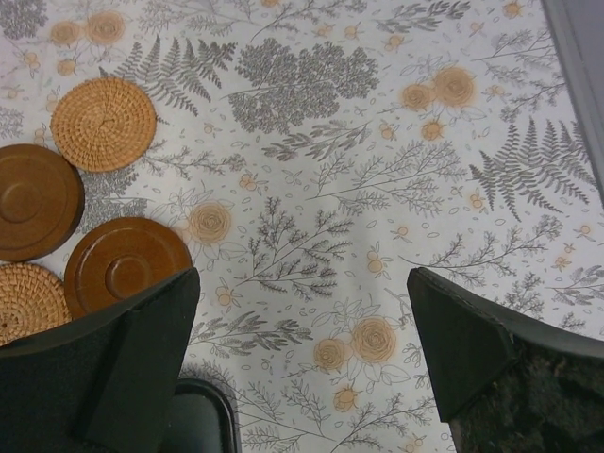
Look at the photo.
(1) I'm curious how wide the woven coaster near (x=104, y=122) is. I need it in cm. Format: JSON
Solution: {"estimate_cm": 9.6}
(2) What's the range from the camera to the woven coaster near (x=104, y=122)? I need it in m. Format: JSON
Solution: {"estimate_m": 0.354}
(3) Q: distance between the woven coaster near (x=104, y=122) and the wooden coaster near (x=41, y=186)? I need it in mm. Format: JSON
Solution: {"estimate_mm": 82}
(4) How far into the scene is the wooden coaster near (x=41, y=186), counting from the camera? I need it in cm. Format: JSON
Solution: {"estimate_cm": 33.5}
